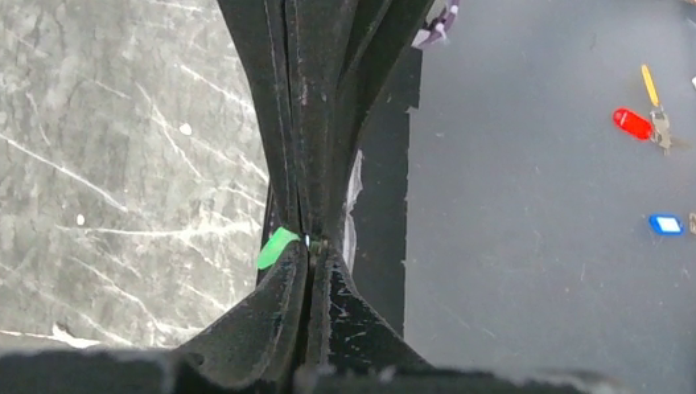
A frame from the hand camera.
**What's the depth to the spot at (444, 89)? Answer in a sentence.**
Measured from the camera, the spot at (444, 89) is 54.6 cm away.

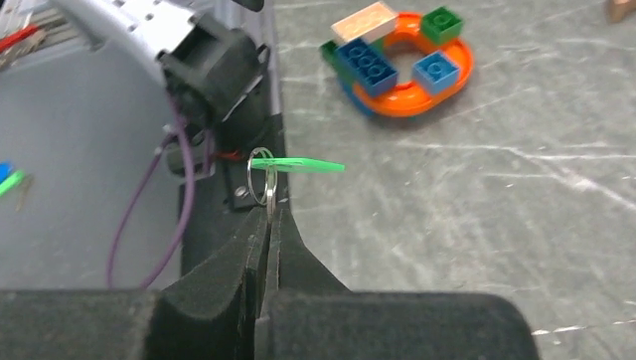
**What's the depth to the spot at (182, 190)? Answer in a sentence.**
Measured from the camera, the spot at (182, 190) is 48.3 cm away.

